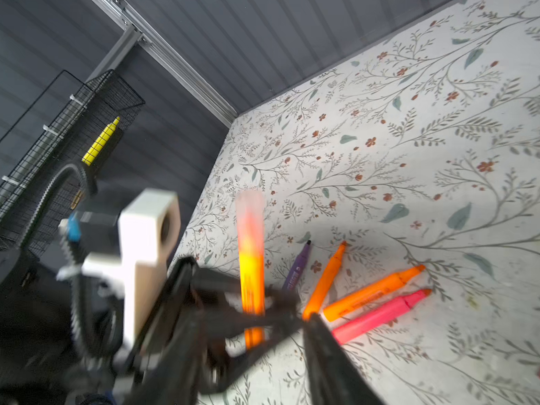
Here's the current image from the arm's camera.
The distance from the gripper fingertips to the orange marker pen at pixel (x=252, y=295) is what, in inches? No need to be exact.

The distance from the fingertips to the orange marker pen at pixel (x=252, y=295) is 2 inches.

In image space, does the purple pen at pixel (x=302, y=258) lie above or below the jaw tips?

The purple pen at pixel (x=302, y=258) appears above the jaw tips in the photo.

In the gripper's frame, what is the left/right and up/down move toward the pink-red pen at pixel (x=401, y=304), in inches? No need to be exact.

In the gripper's own frame, pointing the fingers straight at the pink-red pen at pixel (x=401, y=304) calls for a shift of 6 inches to the right and 4 inches down.

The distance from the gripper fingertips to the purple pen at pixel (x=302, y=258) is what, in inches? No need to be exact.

The distance from the fingertips to the purple pen at pixel (x=302, y=258) is 10 inches.

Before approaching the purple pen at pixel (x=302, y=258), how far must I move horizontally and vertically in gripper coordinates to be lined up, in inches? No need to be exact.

To center the purple pen at pixel (x=302, y=258) on the tool axis, the gripper moves 3 inches to the right and 6 inches down.

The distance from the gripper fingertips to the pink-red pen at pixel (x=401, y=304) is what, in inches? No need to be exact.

The distance from the fingertips to the pink-red pen at pixel (x=401, y=304) is 8 inches.

